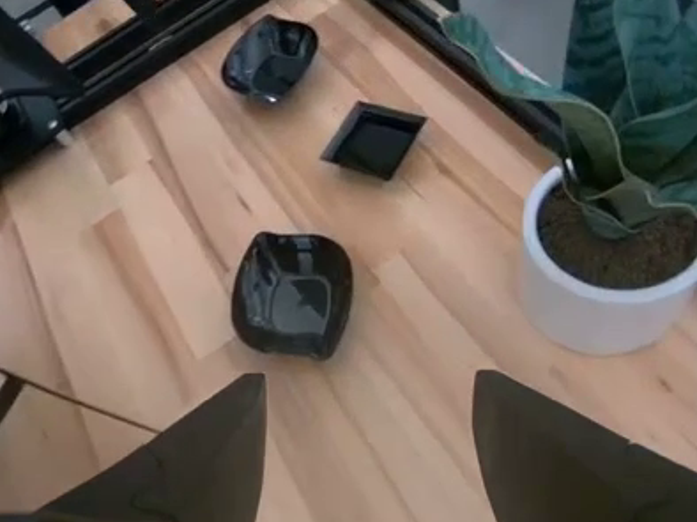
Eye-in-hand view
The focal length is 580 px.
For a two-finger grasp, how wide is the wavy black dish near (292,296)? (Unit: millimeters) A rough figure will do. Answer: 80
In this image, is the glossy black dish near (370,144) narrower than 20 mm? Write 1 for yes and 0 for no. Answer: 0
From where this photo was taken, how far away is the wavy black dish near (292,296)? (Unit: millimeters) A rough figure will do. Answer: 373
